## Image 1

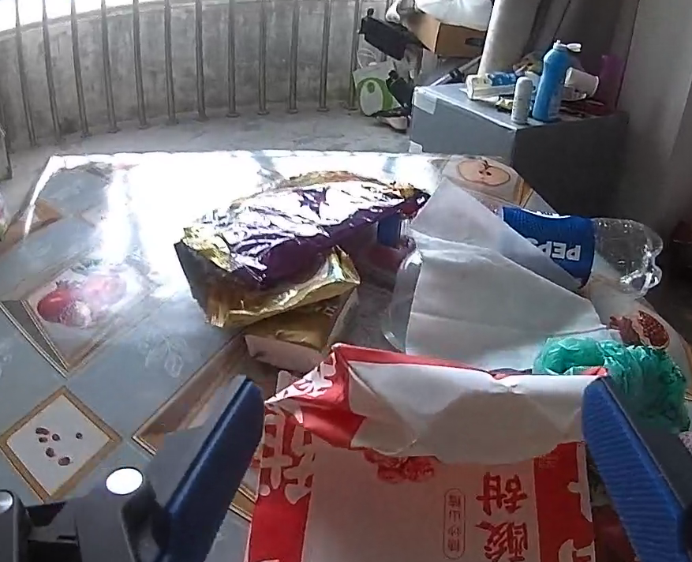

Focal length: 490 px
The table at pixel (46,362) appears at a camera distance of 31.1 cm.
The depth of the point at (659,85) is 115.2 cm.
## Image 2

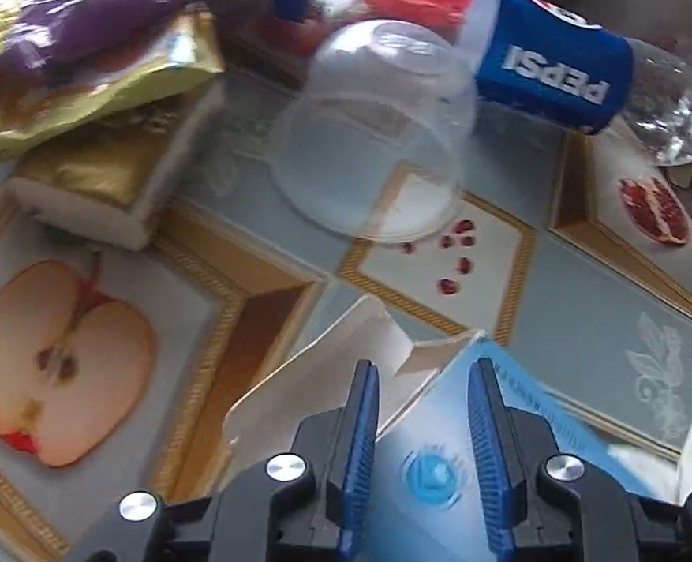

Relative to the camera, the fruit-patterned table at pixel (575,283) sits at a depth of 19.7 cm.
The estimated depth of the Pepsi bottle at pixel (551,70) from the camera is 19.5 cm.
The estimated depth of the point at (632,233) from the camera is 22.3 cm.
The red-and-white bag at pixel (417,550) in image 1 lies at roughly 20.3 cm from the camera.
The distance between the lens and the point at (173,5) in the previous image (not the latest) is 185.2 cm.
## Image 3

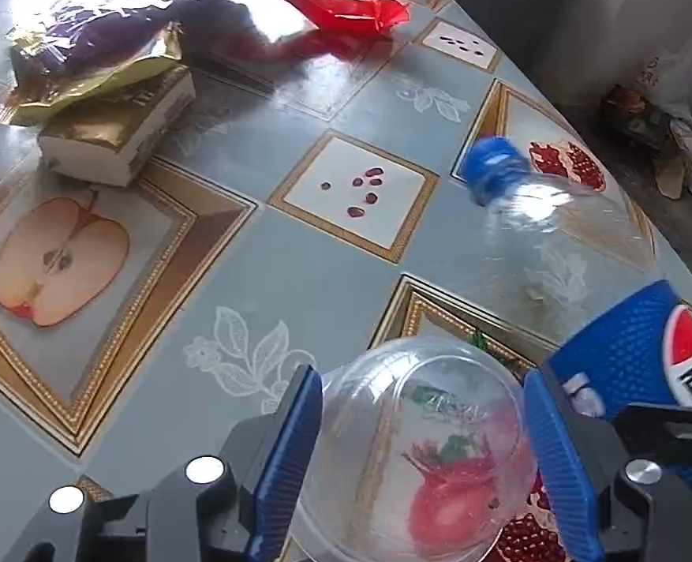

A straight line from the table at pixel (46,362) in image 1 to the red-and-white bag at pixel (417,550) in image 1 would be 28.5 cm long.
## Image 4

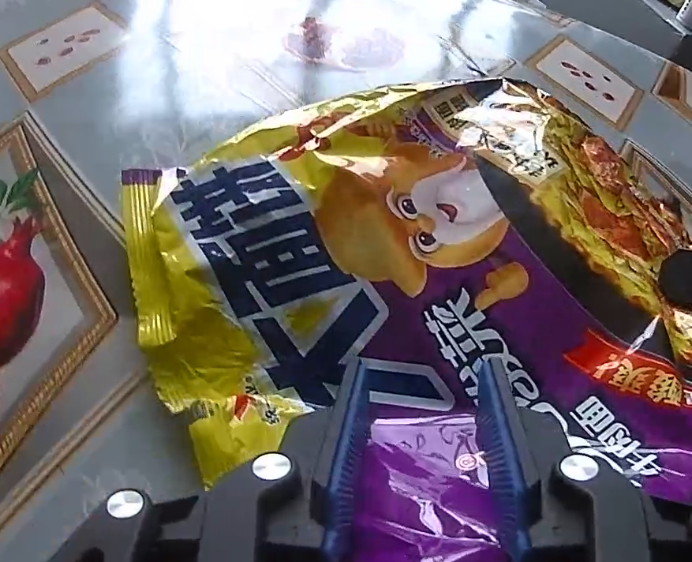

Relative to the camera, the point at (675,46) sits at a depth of 59.3 cm.
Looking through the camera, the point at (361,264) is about 12.8 cm away.
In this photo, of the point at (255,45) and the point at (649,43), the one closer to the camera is the point at (255,45).
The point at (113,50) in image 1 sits 188.9 cm from the camera.
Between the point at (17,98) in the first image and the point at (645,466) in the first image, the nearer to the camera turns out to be the point at (645,466) in the first image.
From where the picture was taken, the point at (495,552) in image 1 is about 19.8 cm away.
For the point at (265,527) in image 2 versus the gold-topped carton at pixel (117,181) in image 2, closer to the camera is the point at (265,527) in image 2.
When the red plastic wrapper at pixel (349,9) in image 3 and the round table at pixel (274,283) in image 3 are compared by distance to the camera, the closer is the round table.
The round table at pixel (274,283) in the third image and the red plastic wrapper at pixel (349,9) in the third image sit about 23.9 cm from each other.
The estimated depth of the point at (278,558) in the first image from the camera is 20.5 cm.
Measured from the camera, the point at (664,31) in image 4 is 59.8 cm away.
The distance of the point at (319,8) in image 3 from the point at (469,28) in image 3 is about 15.7 cm.
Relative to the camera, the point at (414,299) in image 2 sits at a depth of 17.7 cm.
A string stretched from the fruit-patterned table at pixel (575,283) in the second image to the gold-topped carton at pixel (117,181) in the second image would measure 18.6 cm.
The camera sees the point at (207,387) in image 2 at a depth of 14.7 cm.
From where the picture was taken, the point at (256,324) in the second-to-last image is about 19.2 cm away.
